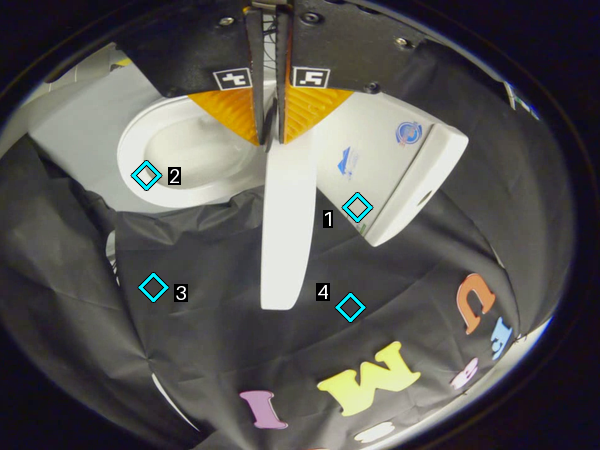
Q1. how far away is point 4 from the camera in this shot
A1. about 812 millimeters

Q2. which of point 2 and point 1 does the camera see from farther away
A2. point 1

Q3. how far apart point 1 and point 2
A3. about 530 millimeters

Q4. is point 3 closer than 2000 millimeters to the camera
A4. yes

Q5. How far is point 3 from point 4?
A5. about 959 millimeters

